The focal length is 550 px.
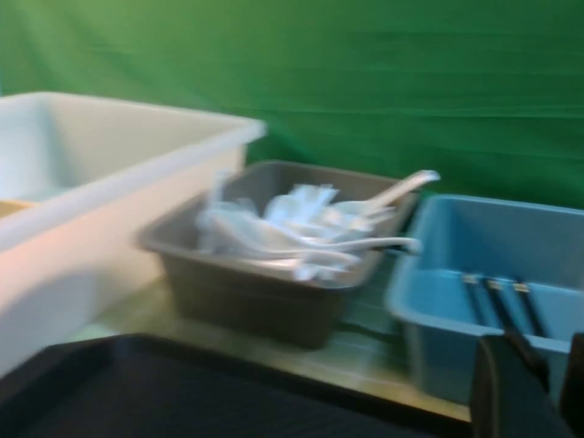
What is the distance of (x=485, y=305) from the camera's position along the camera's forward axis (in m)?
0.587

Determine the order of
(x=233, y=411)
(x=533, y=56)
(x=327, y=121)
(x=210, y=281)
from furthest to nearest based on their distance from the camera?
(x=327, y=121), (x=533, y=56), (x=210, y=281), (x=233, y=411)

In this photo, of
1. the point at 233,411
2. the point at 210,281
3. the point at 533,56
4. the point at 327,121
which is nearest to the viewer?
the point at 233,411

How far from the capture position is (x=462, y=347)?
403 millimetres

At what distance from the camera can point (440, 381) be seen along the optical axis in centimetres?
44.1

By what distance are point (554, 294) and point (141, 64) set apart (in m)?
0.642

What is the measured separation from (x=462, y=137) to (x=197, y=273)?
1.206 ft

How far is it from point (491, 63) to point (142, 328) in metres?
0.475

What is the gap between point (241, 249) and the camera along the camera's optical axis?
0.557 m

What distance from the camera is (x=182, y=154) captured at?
610mm

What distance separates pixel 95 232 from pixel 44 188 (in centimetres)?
43.1

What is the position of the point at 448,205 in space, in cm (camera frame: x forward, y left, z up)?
(64.4, -18.5, 1.6)

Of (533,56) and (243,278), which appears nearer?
(243,278)

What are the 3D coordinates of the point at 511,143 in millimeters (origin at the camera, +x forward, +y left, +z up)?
(646, -263, 90)

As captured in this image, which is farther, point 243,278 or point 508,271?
point 508,271

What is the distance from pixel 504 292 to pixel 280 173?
331 millimetres

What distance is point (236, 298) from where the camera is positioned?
51.0 centimetres

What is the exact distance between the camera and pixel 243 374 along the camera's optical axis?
0.475 metres

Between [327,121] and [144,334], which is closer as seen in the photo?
[144,334]

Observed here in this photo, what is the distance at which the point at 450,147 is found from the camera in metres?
0.679

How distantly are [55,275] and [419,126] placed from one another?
1.449 feet

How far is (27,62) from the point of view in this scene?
92.9cm

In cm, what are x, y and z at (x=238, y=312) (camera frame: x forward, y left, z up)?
(52.5, 5.0, -8.8)
